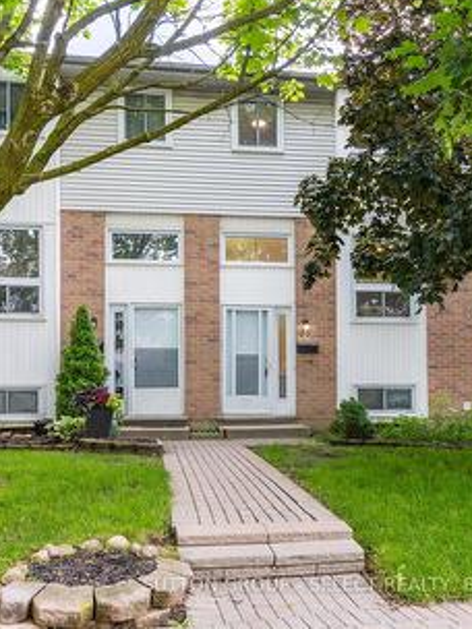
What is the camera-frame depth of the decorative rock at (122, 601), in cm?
483.2
